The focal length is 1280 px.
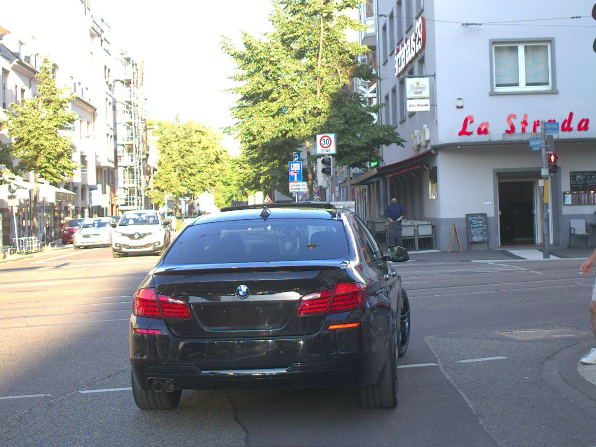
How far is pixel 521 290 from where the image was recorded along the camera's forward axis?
19561mm

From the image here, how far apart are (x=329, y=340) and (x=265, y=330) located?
0.42 meters

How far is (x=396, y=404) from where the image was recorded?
8.67 meters

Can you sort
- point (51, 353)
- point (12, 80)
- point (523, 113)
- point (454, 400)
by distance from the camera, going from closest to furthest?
1. point (454, 400)
2. point (51, 353)
3. point (523, 113)
4. point (12, 80)

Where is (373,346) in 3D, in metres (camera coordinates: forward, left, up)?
(8.04, -0.47, -0.77)

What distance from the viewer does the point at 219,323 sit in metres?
8.09

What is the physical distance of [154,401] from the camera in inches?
347

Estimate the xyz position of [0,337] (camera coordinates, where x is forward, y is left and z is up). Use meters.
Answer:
(14.71, 3.44, -1.31)

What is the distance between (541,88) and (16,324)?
84.7ft

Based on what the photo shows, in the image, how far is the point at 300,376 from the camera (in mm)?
7953

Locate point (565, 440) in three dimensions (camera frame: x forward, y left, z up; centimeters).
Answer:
(799, -167, -134)

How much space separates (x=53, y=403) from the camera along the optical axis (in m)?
9.87

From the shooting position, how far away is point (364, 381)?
26.3ft

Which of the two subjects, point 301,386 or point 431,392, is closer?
point 301,386

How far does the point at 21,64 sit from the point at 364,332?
67015mm

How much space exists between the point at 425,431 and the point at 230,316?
4.88 feet

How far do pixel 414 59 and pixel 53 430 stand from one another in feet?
133

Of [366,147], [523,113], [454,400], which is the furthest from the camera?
[366,147]

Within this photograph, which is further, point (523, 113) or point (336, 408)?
point (523, 113)

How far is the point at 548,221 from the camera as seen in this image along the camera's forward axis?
41.2 meters

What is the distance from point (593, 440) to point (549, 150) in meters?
31.7

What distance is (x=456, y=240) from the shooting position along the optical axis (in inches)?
1533

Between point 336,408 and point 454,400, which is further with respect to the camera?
point 454,400
